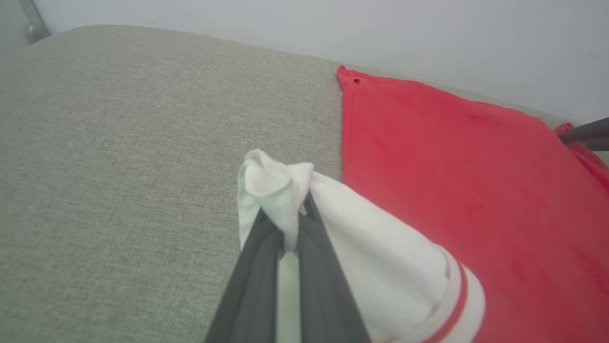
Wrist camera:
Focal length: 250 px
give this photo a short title gripper lifting a cloth
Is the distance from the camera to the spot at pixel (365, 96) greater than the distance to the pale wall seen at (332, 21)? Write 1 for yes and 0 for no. 0
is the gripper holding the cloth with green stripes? no, the stripes on the cloth it's holding are red.
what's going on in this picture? a dark gripper is pinching a white cloth with red stripes above a grey textured surface, with a red cloth lying nearby.
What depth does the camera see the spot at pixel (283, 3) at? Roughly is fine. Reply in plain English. 18 inches or so.
